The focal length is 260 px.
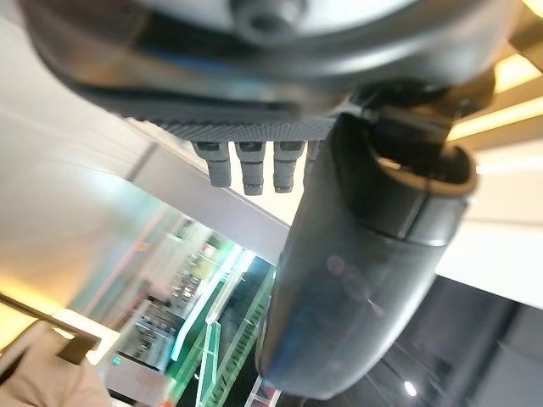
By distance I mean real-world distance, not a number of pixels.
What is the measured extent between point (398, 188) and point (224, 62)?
0.133 ft

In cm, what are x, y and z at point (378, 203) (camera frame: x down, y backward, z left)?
(-0.2, -5.2, -1.9)

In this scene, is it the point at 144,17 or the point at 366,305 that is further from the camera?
the point at 366,305

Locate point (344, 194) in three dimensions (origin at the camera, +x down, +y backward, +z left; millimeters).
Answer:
(-4, -55, -13)

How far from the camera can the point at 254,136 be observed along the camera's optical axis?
0.279 feet

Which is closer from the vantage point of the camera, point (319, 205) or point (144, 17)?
point (144, 17)

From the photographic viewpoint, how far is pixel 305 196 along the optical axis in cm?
6.6

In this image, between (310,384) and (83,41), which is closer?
(83,41)

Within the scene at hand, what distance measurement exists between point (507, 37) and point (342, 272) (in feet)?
0.536

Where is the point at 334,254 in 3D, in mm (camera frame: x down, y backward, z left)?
(10, -61, -12)

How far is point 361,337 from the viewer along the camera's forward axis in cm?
7.0

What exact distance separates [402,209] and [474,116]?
0.583ft

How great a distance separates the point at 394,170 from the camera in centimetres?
5.1

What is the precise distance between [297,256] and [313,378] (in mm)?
41

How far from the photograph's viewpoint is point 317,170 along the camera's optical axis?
6.2cm

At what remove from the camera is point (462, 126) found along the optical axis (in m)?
0.187

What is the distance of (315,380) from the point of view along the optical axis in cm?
8.0

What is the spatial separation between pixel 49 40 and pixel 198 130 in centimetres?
3.8

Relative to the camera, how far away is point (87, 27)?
0.044 meters

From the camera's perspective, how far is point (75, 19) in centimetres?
4.3
